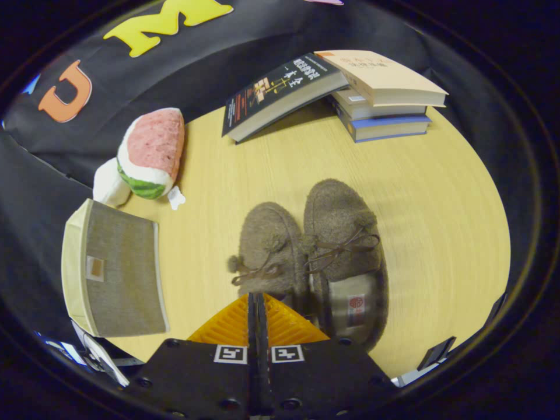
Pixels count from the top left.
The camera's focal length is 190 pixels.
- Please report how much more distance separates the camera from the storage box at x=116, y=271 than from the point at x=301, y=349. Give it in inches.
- 5.2 inches
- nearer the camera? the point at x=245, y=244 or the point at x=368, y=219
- The point at x=368, y=219
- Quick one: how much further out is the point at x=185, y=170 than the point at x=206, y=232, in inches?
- 3.4 inches
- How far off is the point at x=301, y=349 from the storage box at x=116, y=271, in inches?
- 11.9 inches
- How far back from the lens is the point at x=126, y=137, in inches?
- 11.4 inches
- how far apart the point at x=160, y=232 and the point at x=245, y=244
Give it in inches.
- 8.9 inches
